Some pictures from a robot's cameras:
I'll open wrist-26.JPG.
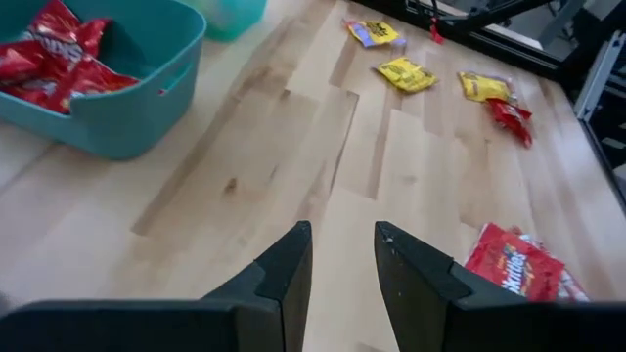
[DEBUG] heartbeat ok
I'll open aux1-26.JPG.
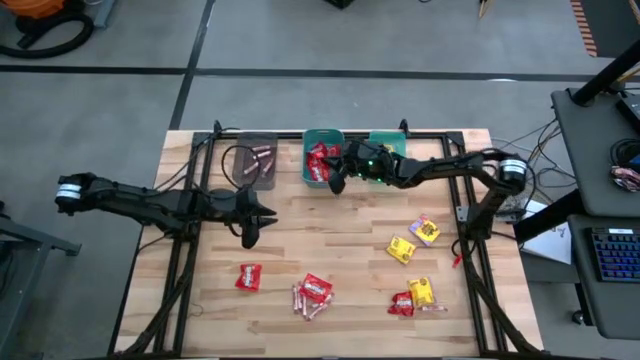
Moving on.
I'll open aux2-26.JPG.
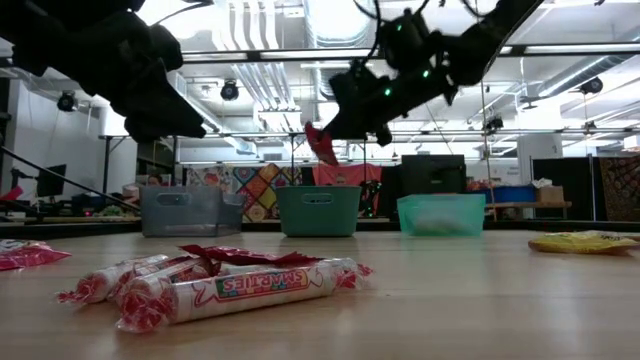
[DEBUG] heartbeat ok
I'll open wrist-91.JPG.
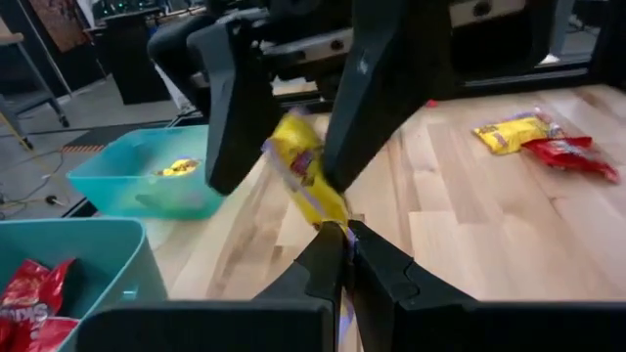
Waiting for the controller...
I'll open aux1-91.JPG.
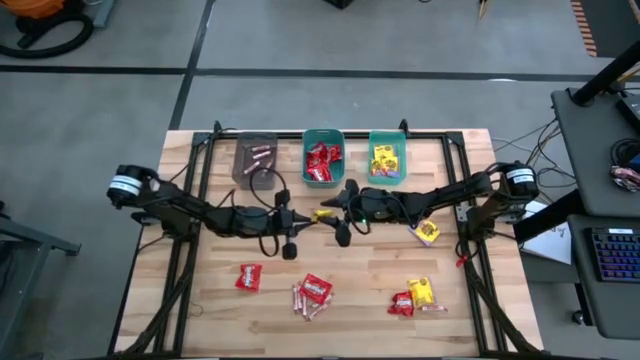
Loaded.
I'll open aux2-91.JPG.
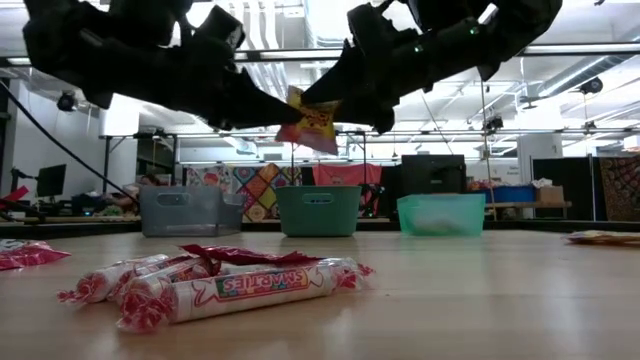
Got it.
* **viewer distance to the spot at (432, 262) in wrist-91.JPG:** 26.6 cm.
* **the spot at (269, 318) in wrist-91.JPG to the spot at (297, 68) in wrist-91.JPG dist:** 15.0 cm.
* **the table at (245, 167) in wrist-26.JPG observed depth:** 28.6 cm.
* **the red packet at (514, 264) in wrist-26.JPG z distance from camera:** 28.5 cm.
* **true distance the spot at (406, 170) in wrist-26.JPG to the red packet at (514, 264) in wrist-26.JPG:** 13.2 cm.
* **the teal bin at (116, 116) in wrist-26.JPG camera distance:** 21.2 cm.
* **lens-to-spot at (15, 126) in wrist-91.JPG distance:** 321.1 cm.
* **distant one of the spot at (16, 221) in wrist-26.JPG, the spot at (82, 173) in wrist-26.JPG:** The spot at (82, 173) in wrist-26.JPG.
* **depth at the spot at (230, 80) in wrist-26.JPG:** 35.5 cm.
